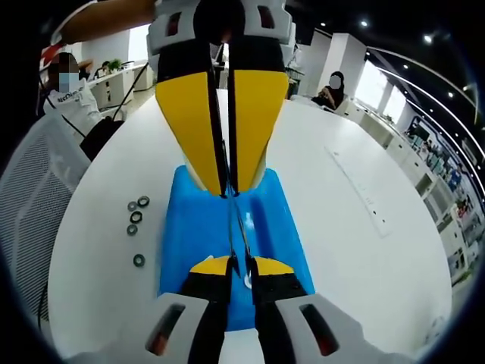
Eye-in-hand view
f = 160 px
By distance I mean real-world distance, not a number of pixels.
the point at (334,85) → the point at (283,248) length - 253 centimeters
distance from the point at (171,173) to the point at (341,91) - 252 centimeters
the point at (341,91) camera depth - 173 centimeters
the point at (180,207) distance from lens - 18 centimeters
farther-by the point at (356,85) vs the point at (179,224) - 275 centimeters
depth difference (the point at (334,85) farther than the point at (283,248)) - 158 centimeters
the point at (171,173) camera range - 24 centimeters
